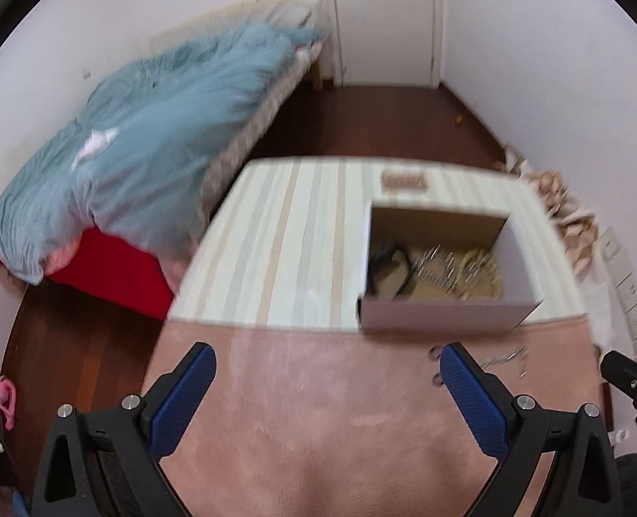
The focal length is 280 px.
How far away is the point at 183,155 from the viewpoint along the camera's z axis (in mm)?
399

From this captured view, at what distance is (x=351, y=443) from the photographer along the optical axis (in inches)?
8.22

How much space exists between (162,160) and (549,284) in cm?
60.6

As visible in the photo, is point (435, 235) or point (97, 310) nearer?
point (435, 235)

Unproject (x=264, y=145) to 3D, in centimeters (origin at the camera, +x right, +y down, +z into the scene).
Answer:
(-31.5, -65.1, 145.9)

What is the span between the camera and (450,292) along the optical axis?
291 millimetres

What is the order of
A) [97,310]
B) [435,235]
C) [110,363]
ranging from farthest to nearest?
[97,310] → [110,363] → [435,235]

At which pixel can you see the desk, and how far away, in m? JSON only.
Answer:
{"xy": [289, 238], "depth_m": 0.372}

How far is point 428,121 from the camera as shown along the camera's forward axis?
1.502m

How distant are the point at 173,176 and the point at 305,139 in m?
1.204

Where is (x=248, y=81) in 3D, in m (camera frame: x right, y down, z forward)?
(-0.198, -0.494, 0.631)

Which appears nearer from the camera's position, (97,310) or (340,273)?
(340,273)

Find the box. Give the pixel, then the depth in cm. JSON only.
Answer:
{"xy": [441, 314], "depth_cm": 23.1}

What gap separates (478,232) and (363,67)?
2.288 meters

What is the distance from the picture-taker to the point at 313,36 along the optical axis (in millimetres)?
1414

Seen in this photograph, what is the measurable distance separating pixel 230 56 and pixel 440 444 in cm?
138.8

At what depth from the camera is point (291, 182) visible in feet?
1.480

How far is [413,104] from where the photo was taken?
1.701 m

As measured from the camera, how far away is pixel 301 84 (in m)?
2.085
